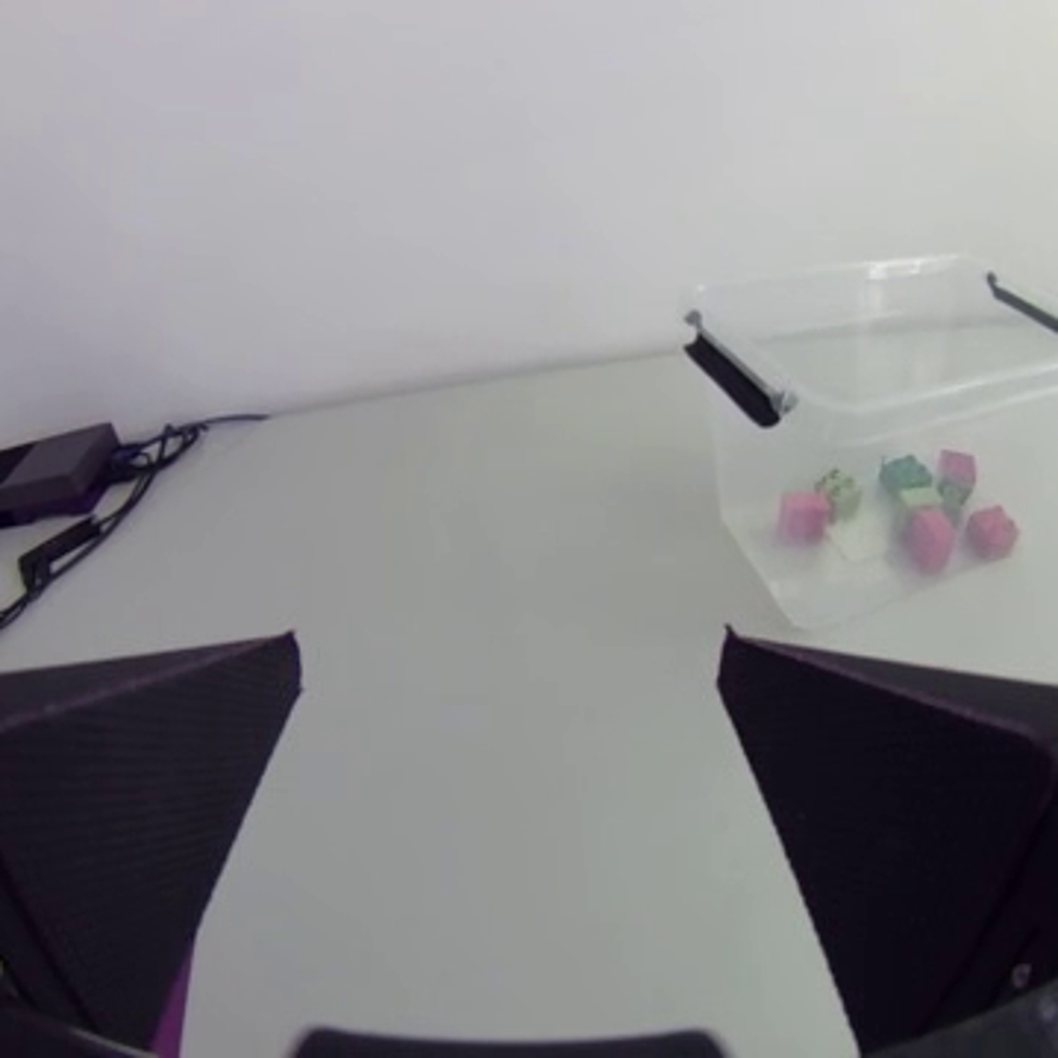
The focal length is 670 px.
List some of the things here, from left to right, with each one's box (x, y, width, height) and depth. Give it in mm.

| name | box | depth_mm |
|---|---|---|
| pink cube | [779, 491, 53, 53] | 353 |
| green cube | [814, 470, 47, 53] | 317 |
| green cube | [879, 456, 53, 41] | 311 |
| pink cube | [905, 505, 50, 68] | 357 |
| pink cube | [967, 505, 53, 53] | 375 |

